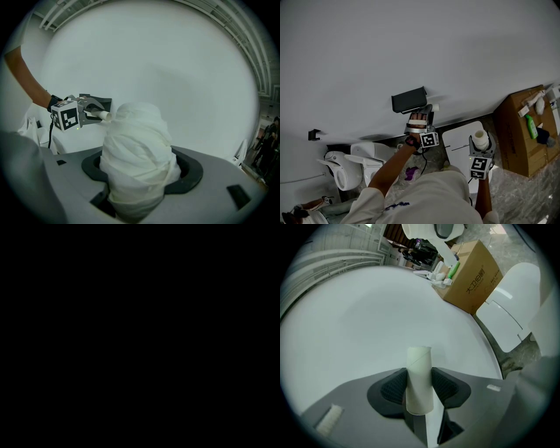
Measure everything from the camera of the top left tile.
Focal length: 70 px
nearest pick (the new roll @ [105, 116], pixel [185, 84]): the new roll @ [105, 116]
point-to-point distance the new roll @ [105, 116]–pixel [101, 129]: 0.214 m
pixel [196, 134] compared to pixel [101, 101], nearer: pixel [101, 101]
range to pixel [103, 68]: 0.333 m
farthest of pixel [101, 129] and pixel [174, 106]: pixel [101, 129]
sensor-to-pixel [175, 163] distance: 0.063 m
